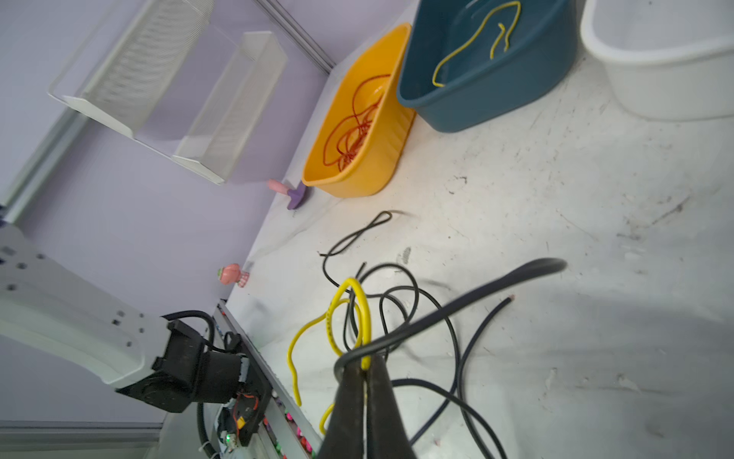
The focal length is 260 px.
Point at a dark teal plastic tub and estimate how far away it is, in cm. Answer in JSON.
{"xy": [487, 87], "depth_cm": 22.3}
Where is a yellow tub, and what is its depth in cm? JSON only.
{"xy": [365, 176], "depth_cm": 32.1}
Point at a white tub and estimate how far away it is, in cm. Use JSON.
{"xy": [648, 40], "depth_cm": 18.5}
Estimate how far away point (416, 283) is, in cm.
24.6
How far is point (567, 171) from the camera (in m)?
0.192
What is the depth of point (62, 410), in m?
0.505
